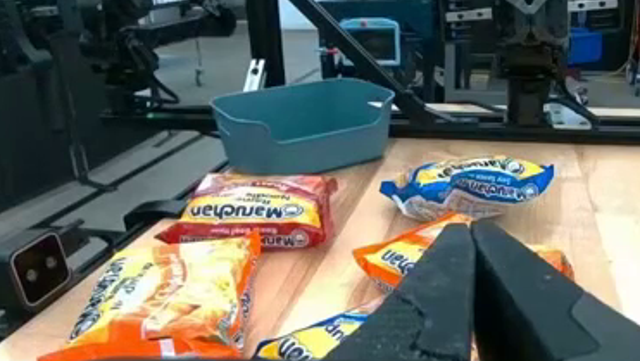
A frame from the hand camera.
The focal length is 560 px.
- What distance is there between the spot at pixel (185, 147) and the spot at pixel (47, 334)? Answer in cm. A rough figure will do. Don't use digits.
- Three hundred thirty-three centimetres
- Looking at this photo, would you say the spot at pixel (47, 334) is nearer to the camera than the spot at pixel (590, 297)?
- No
- Please tell me the depth of the spot at pixel (75, 228) as seen from the camera. Answer in cm. A rough figure will do. Don't use digits.
- Forty-nine centimetres
- I'm trying to figure out how much farther back the spot at pixel (383, 45) is than the spot at pixel (392, 147). Any idea? Answer in cm. A rough figure will do. Don't use digits.
- One hundred sixty-six centimetres
- How distant is the spot at pixel (75, 228) from the spot at pixel (590, 297)? Answer in cm. A rough figure will do. Don't use digits.
- Forty-eight centimetres
- Measure the straight-line distance from the spot at pixel (392, 147) to the spot at pixel (383, 45). Answer in cm. A rough figure will do. Don't use digits.
- One hundred seventy-six centimetres
- What depth does the camera see the spot at pixel (185, 147) at? Answer in cm. A rough figure will do. Don't use digits.
- Three hundred sixty-seven centimetres
